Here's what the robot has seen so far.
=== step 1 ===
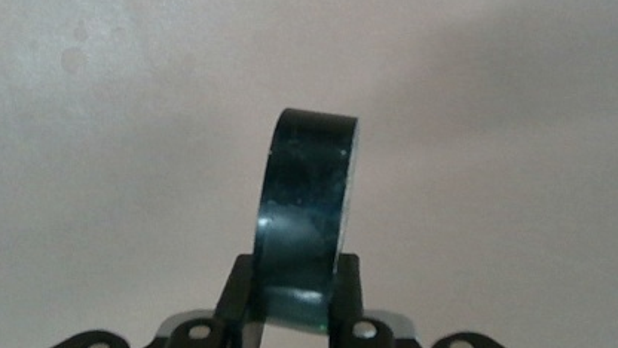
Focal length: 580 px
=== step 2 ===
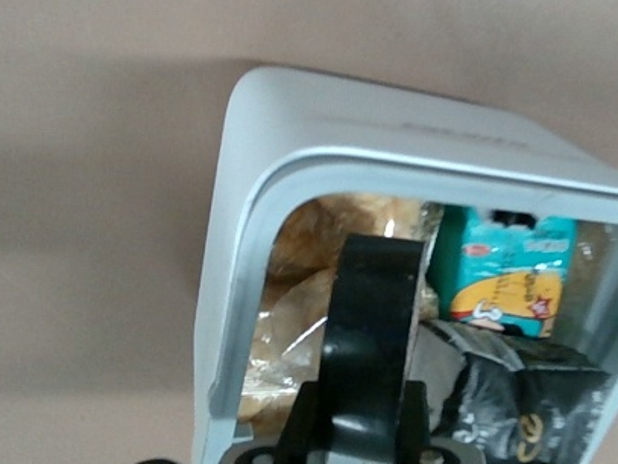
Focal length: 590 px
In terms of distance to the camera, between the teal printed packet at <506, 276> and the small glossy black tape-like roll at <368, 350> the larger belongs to the teal printed packet.
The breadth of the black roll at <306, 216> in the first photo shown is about 2 centimetres.
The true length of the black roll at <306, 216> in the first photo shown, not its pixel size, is 5 centimetres.
